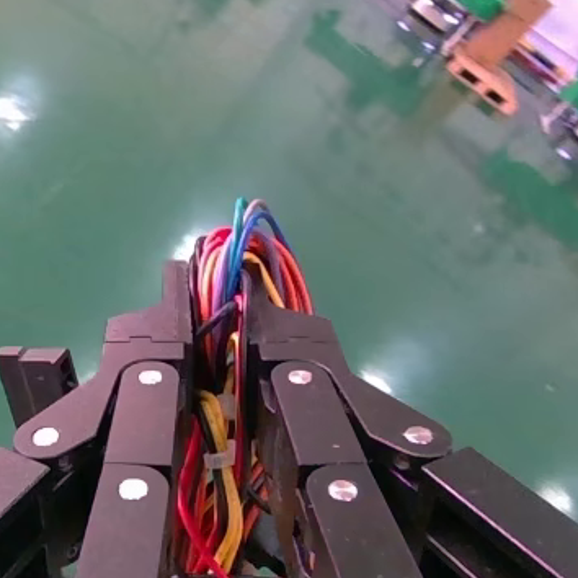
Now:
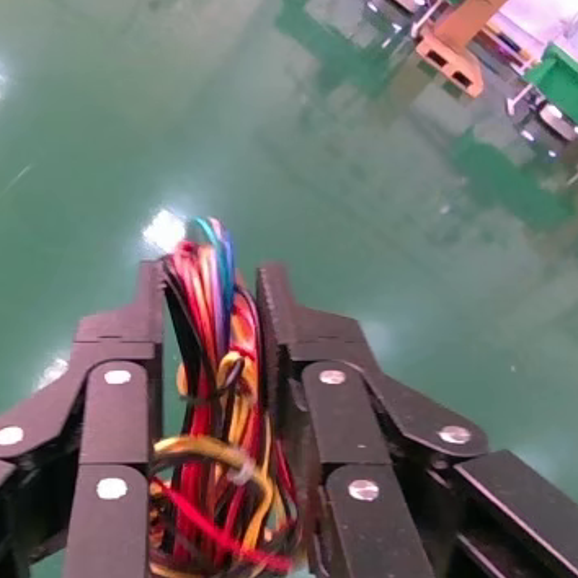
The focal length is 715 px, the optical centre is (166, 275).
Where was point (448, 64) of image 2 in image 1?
[480, 82]
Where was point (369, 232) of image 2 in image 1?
[401, 250]
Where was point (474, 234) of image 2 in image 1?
[508, 252]
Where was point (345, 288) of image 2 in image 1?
[376, 305]
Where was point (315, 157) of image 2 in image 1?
[346, 175]
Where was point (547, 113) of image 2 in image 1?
out of view
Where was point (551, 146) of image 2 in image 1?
out of view
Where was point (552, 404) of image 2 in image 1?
out of view
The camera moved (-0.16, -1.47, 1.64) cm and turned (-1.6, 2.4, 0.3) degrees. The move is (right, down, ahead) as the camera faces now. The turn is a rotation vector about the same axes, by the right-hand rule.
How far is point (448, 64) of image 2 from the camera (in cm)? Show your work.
Same point in image 1: (480, 82)
Lens distortion: small
With the camera's turn undone = (480, 82) rotated by (1.6, -2.4, -0.3) degrees = (446, 62)
Parallax in x = 446 - 448 = -2 px, too small to triangulate
Estimated depth ≈ 517.2 cm
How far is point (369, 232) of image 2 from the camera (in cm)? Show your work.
Same point in image 1: (401, 250)
Lens distortion: small
With the camera's turn undone = (401, 250) rotated by (1.6, -2.4, -0.3) degrees = (368, 229)
Parallax in y = 229 - 232 = -3 px, too small to triangulate
Estimated depth ≈ 292.6 cm
